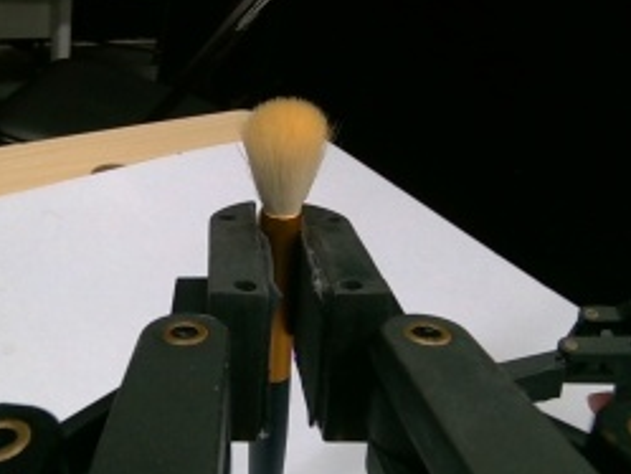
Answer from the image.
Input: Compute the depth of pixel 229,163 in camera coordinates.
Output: That's 54.0cm.
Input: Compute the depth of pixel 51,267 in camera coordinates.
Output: That's 35.4cm.
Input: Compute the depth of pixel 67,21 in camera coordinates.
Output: That's 159.0cm.
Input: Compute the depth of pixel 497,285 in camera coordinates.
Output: That's 51.1cm.
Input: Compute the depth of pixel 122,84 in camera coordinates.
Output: That's 108.7cm.
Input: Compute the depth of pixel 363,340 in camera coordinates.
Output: That's 8.1cm.
